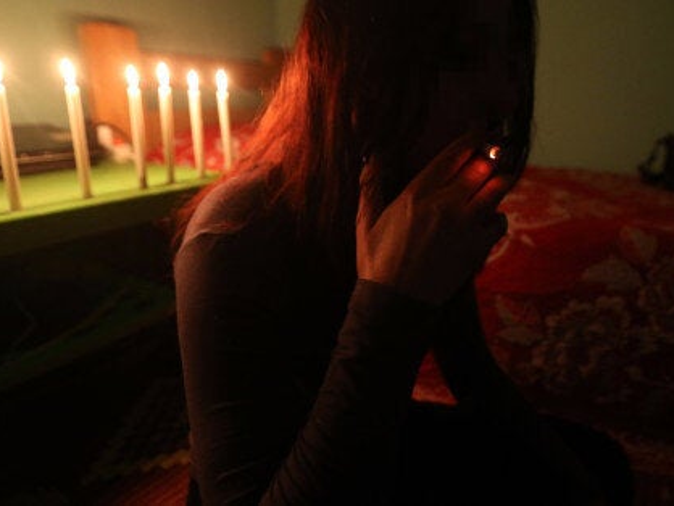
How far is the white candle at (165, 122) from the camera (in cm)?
103.0
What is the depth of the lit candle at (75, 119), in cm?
89.3
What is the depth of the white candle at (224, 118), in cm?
111.0
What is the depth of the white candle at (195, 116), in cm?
107.2
